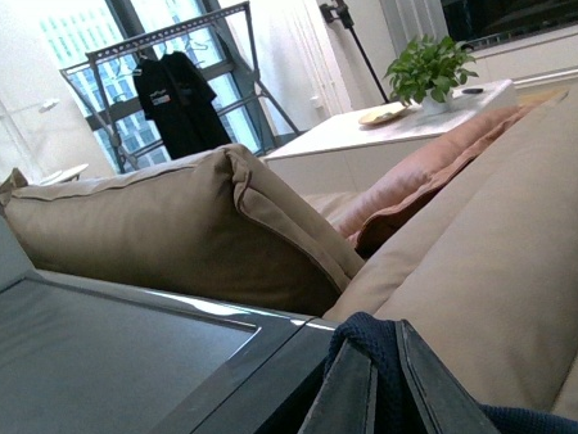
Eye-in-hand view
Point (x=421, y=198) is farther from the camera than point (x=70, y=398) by 0.62 m.
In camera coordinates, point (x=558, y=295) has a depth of 0.45 m.
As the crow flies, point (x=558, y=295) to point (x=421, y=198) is 0.49 m.
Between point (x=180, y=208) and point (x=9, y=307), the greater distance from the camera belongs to point (x=180, y=208).
